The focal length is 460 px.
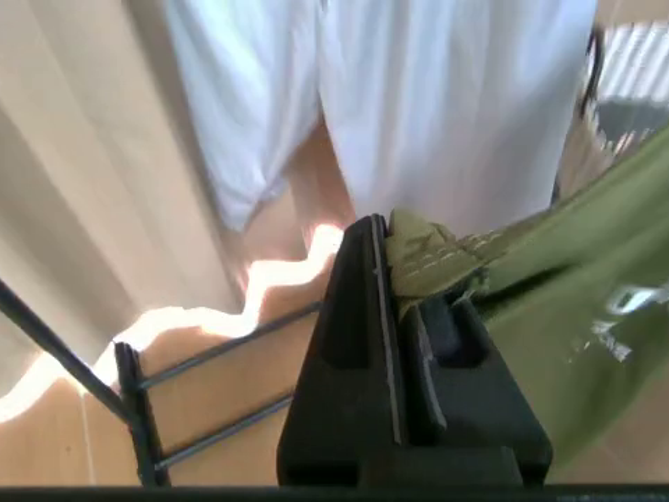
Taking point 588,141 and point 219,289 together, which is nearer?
point 588,141

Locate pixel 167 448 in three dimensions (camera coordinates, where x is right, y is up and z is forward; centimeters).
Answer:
(-30.5, -36.2, 84.3)

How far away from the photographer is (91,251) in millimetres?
820

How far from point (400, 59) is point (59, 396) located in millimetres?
926

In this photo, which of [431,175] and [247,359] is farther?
[247,359]

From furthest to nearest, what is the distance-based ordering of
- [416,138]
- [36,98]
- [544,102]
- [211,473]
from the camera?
[211,473]
[36,98]
[416,138]
[544,102]

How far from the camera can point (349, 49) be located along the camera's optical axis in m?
0.44

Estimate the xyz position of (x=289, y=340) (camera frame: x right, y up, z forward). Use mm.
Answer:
(-94, -187, 960)

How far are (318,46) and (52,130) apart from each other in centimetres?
42.2

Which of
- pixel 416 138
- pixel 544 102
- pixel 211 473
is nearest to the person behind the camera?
pixel 544 102

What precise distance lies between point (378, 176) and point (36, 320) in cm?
46.4

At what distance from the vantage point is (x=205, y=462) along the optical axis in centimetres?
82.4

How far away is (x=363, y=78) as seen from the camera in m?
0.46

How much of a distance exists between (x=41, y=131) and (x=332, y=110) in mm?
428

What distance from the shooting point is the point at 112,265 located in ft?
2.82

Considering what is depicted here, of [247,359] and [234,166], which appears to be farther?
[247,359]

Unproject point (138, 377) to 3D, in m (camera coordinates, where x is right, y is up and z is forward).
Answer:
(-0.394, -0.254, 0.930)

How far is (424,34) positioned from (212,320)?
0.76 m

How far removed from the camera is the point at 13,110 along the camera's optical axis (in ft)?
2.03

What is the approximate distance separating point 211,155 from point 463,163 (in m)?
0.41

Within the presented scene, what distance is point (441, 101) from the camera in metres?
0.43

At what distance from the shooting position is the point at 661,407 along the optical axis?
816 mm

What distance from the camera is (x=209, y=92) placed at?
631 mm
